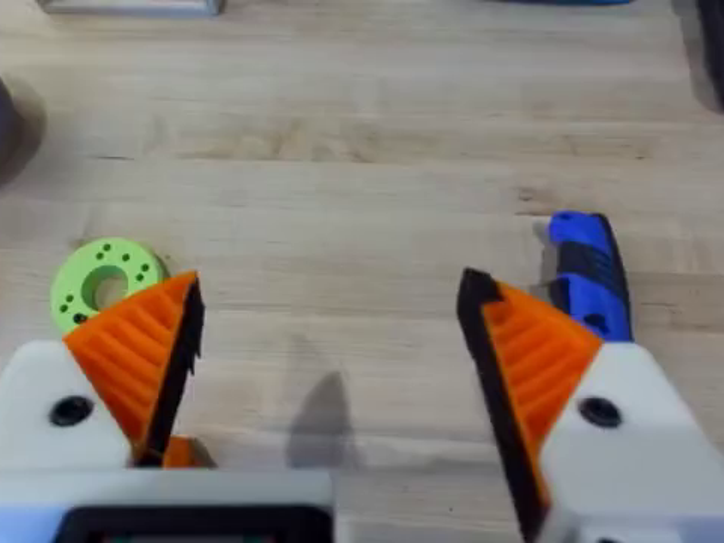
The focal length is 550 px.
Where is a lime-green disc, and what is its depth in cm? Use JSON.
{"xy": [112, 257], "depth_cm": 44.0}
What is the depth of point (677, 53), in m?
0.49
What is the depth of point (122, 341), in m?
0.17
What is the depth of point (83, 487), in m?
0.12
